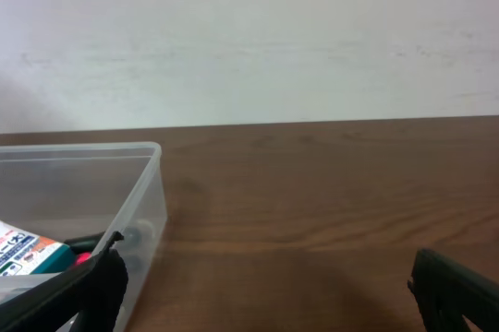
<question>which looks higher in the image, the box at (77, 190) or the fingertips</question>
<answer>the box at (77, 190)</answer>
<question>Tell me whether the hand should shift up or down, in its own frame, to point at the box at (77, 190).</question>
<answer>down</answer>
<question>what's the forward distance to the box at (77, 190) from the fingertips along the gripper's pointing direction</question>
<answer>23.9 centimetres</answer>
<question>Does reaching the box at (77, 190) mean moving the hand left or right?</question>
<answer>left</answer>
